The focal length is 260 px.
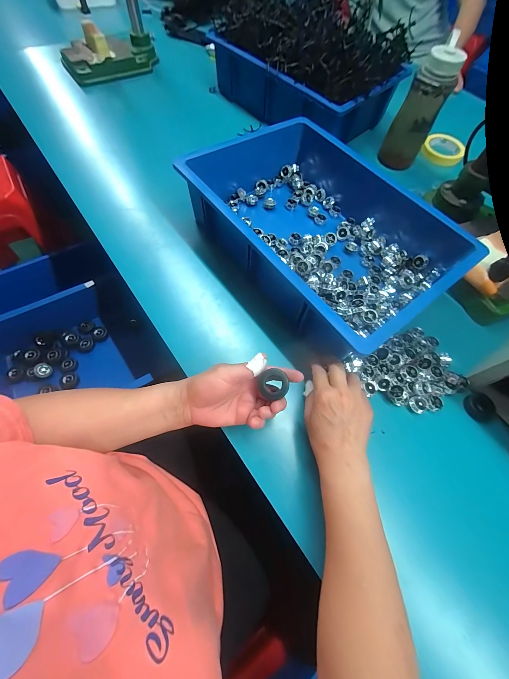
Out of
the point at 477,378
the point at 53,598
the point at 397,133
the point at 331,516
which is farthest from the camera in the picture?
the point at 397,133

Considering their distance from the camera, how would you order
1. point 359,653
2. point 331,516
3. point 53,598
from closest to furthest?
point 53,598, point 359,653, point 331,516

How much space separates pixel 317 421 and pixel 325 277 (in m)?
0.241

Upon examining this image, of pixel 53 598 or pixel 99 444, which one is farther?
pixel 99 444

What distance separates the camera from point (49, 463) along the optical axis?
22.3 cm

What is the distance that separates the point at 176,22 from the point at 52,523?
162.9 centimetres

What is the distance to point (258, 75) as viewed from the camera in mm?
685

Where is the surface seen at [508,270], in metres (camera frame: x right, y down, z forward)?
(0.438, -0.119, 0.449)

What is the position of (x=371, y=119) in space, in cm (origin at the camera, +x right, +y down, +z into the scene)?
(34.5, -65.0, 77.1)

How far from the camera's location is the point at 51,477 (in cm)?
21.2

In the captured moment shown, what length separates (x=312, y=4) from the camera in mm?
644

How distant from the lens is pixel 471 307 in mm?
507

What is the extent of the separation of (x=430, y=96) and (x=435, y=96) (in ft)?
0.038

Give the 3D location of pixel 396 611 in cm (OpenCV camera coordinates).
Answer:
(12.2, 23.5, 22.6)

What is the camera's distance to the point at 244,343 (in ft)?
1.392

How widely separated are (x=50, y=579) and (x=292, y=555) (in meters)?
0.424

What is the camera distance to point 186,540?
0.301 m

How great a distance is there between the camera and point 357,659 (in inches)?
8.52

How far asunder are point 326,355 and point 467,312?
13.60 inches

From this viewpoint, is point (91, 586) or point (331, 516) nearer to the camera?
point (91, 586)

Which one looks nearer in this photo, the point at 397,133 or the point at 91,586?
the point at 91,586

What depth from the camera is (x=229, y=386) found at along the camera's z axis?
1.022ft

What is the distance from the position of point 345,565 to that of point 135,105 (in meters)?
1.482
